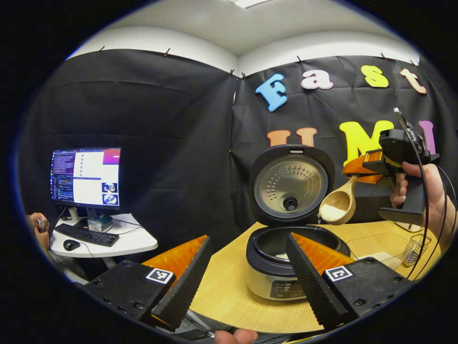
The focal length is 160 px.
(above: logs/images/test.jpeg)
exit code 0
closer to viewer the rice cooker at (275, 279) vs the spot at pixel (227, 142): the rice cooker at (275, 279)
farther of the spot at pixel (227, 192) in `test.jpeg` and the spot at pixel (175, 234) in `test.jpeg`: the spot at pixel (227, 192) in `test.jpeg`
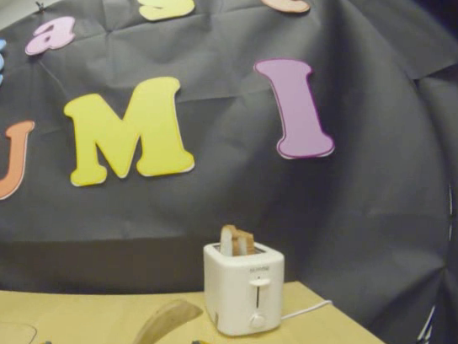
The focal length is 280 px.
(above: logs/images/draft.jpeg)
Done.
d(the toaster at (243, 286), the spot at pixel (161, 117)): 0.522 metres
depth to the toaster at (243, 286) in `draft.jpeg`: 0.430 metres
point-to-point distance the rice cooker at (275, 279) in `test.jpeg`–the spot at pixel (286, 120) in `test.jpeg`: 0.919 metres
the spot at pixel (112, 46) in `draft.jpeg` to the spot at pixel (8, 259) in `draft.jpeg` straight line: 0.901 metres
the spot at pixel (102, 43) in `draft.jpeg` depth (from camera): 0.808 metres
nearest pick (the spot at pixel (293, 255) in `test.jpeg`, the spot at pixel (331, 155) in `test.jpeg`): the spot at pixel (293, 255) in `test.jpeg`
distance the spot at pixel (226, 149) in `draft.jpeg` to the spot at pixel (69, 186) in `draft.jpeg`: 0.455 metres
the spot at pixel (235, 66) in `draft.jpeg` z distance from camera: 0.752 metres
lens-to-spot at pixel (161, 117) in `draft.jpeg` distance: 0.726 metres
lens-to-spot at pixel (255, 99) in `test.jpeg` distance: 0.993 metres
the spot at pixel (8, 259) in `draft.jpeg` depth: 0.643 metres
